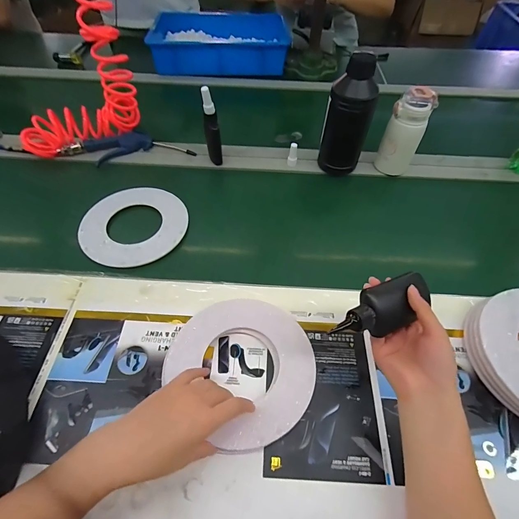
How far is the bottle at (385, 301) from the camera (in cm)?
34.9
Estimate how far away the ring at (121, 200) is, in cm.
57.7
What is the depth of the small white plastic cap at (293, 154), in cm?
69.0
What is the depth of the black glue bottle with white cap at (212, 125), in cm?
64.4
